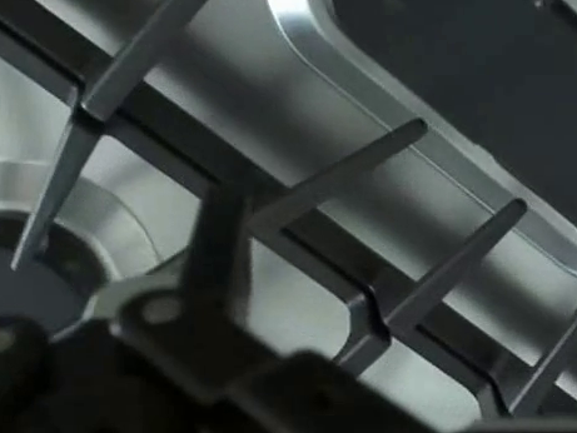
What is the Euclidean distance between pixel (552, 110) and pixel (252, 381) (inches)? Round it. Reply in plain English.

Pixel (252, 381) lies at a distance from pixel (552, 110) of about 12 inches.

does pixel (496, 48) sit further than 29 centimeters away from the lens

yes

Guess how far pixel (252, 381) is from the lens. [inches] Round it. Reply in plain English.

In camera coordinates, pixel (252, 381) has a depth of 4 inches.

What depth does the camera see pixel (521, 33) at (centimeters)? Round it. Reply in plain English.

The distance from the camera to pixel (521, 33) is 36 centimeters.

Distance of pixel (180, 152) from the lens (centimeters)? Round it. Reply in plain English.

The distance from the camera to pixel (180, 152) is 38 centimeters.

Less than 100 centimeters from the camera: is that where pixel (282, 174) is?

yes

